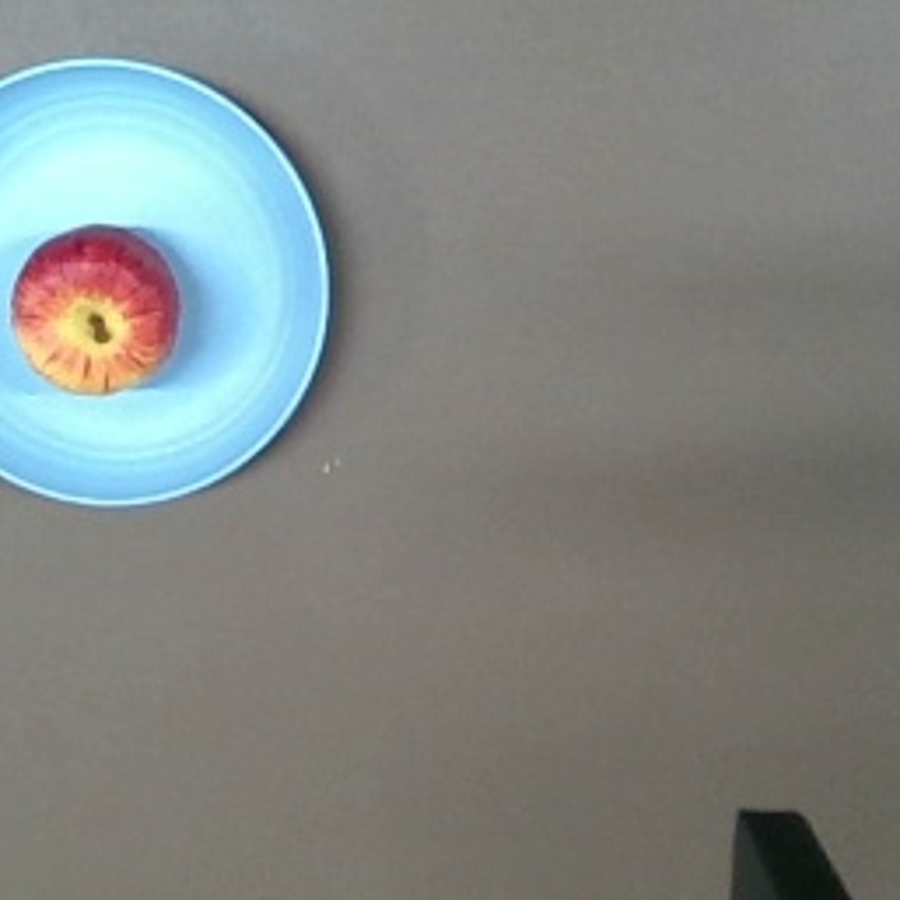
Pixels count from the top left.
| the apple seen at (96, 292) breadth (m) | 0.068 |
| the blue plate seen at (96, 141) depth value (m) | 0.607 |
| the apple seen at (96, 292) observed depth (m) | 0.559 |
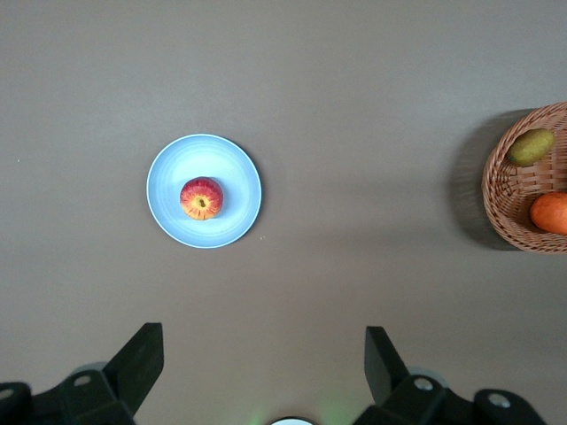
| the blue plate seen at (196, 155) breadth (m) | 0.197 |
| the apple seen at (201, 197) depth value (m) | 0.552 |
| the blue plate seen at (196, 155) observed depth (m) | 0.597 |
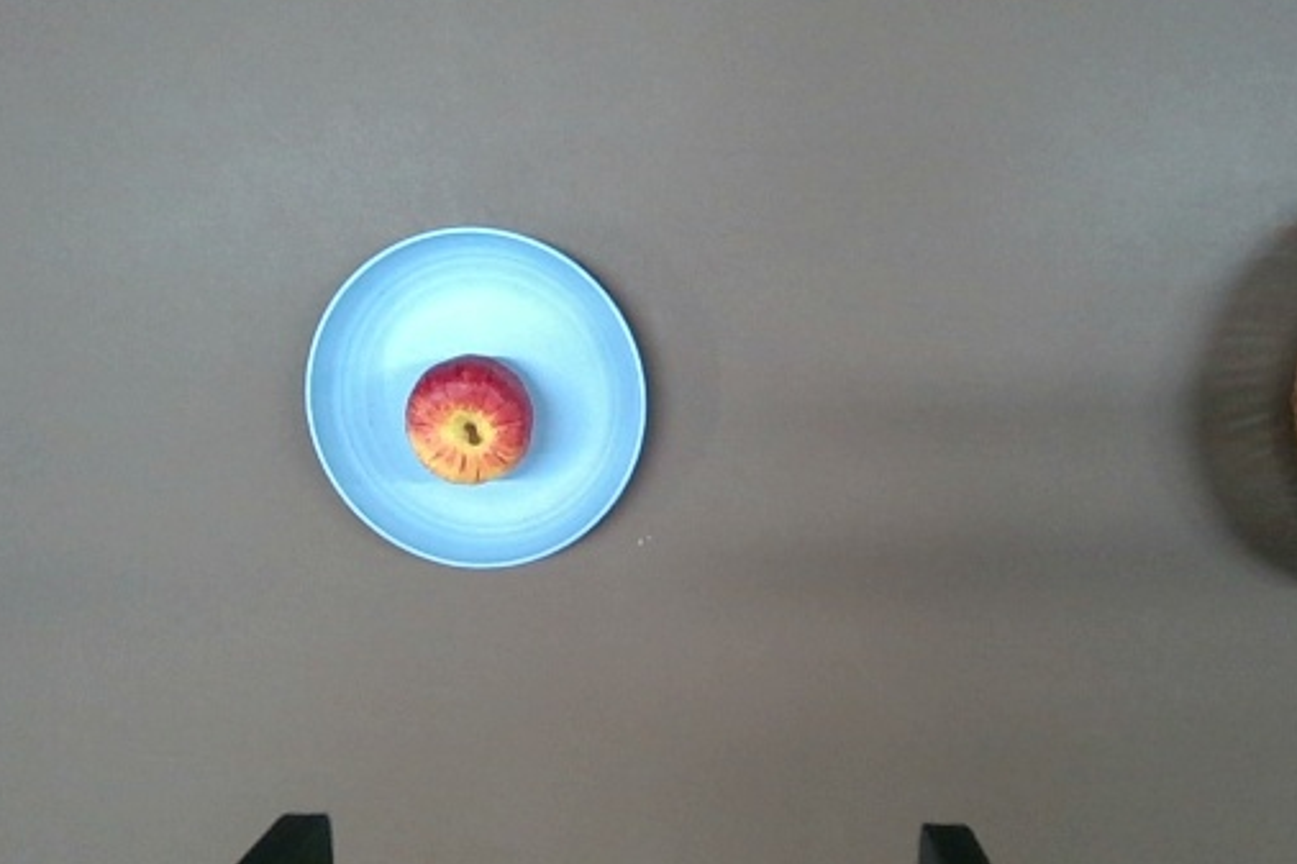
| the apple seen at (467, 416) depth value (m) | 0.539 |
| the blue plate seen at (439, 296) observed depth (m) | 0.584 |
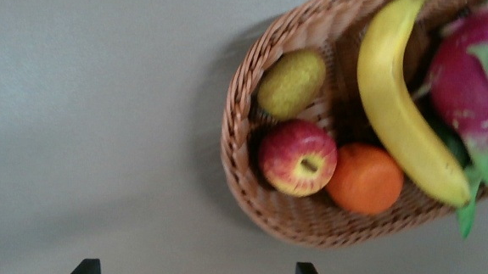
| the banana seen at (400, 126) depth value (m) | 0.292 |
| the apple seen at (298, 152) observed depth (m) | 0.288 |
